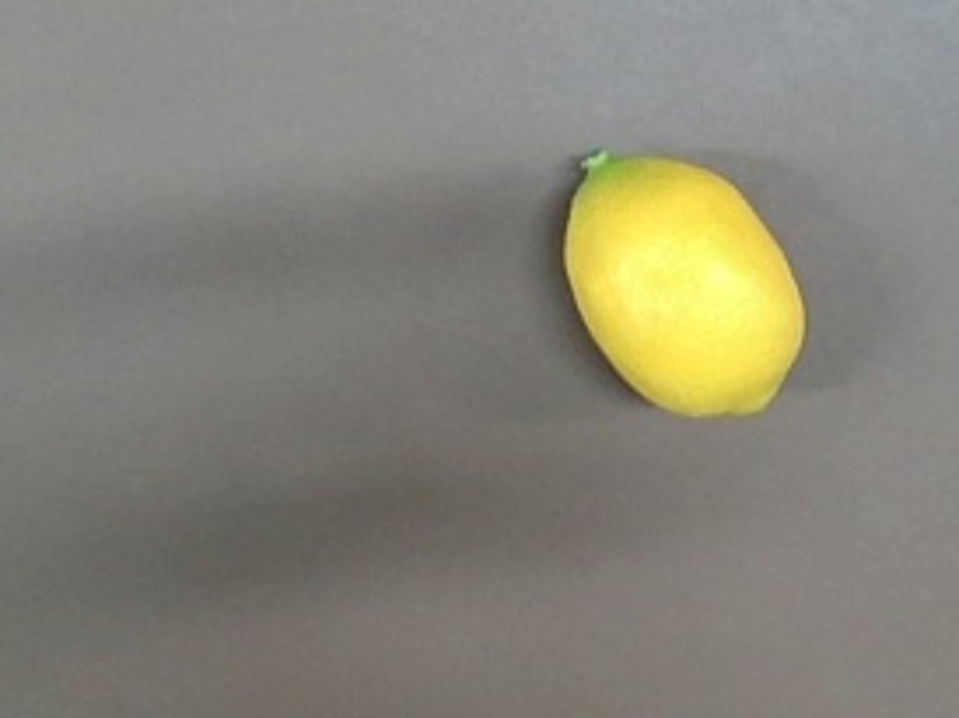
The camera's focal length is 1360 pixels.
Input: How wide must the gripper open to fit around the lemon? I need it in cm.
Output: 7 cm
